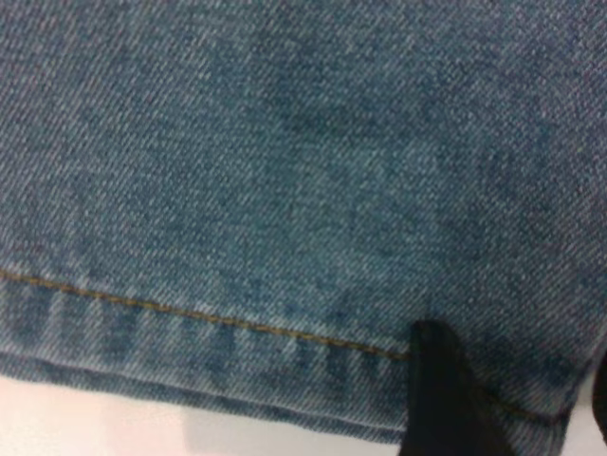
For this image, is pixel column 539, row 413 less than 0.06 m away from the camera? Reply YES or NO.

NO

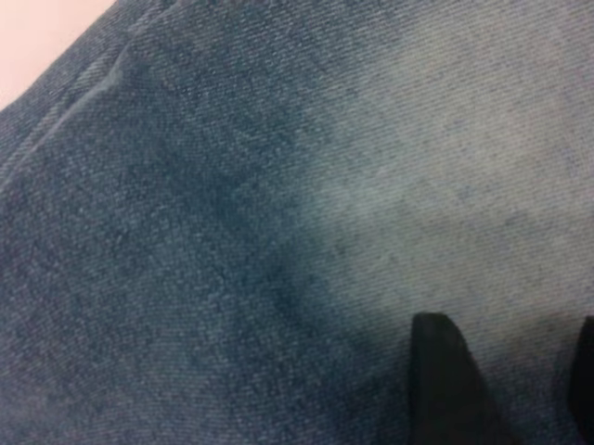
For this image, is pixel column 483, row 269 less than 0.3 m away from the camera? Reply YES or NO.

YES

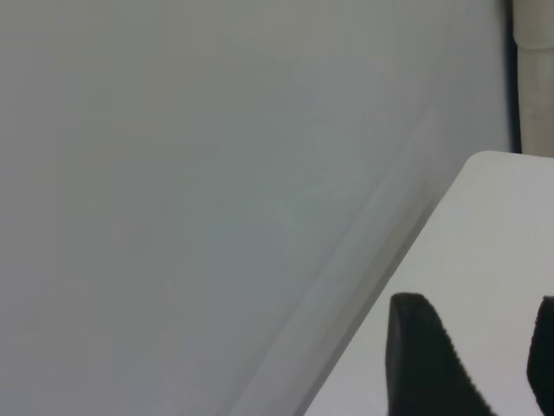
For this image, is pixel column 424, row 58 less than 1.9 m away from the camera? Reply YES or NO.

YES

